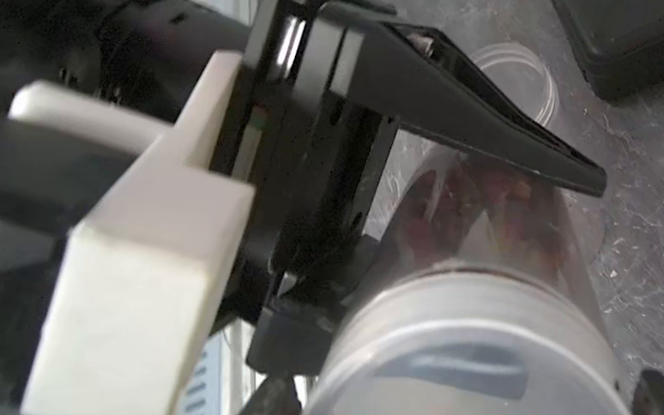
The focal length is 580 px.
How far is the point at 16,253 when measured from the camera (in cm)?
9.3

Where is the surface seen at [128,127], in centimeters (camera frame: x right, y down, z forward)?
(-3.6, -1.5, 11.9)

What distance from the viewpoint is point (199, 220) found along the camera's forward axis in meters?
0.100

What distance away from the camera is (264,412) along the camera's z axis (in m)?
0.098

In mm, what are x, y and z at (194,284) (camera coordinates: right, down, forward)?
(-18, 9, 93)

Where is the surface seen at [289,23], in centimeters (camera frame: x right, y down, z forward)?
(-1.1, -4.6, 15.5)

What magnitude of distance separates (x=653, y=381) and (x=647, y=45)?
33.8 cm

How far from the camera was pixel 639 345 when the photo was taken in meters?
0.349

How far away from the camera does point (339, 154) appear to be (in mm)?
162

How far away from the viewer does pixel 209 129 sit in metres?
0.131

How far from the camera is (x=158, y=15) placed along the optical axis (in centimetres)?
19.2

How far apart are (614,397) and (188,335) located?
0.062 metres

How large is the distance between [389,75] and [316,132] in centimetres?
2.4

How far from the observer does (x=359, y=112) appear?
158mm

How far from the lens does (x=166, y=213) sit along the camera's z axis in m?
0.100
